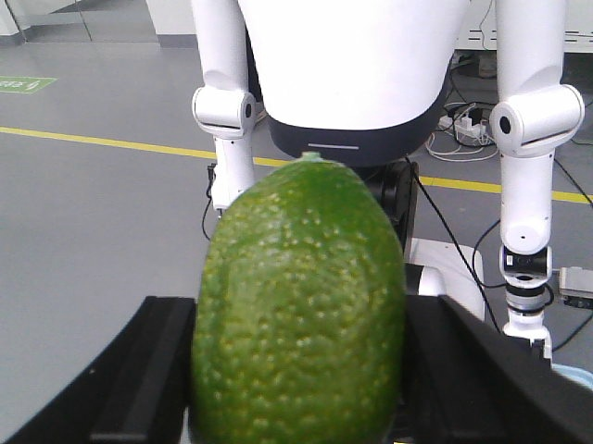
Depth comparison of the point at <549, 127> and the point at <458, 268>: the farther is the point at <458, 268>.
Measured point to point, the point at <31, 321> and the point at <350, 226> are 1.84 m apart.
The camera sees the point at <81, 142> at a depth of 2.75 m.
Measured in 3D, the distance from the point at <549, 127> to the point at <81, 124> is 2.95 m.
The depth of the point at <81, 124> exceeds that of the point at <31, 321> by 1.34 m.
The camera is separated from the point at <464, 156> by 2.02 m.
Relative to the camera, the point at <350, 226> sits at a depth of 0.11 m.
The direct distance between the point at <458, 268> and the point at <464, 156> works out to 1.04 m.
